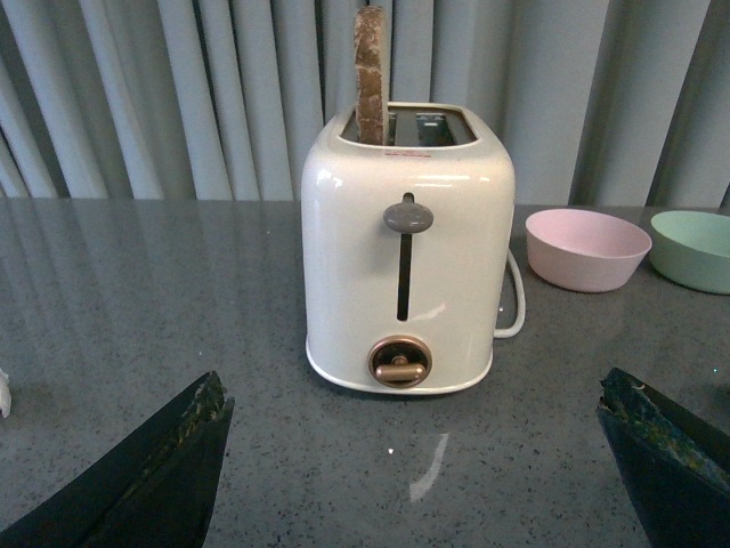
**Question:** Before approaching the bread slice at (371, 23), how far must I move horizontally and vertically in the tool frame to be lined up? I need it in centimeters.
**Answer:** Left 0.4 cm and up 6.7 cm

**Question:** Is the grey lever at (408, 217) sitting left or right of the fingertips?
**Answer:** Right

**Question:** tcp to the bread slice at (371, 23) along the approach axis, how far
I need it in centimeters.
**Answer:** Around 24.3 cm

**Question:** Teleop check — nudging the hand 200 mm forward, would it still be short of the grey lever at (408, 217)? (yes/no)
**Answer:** No

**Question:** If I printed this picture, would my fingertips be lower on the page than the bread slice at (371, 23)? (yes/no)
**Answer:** Yes

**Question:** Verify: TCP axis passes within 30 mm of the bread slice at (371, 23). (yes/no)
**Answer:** No

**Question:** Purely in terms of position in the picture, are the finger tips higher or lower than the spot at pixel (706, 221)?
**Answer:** Lower

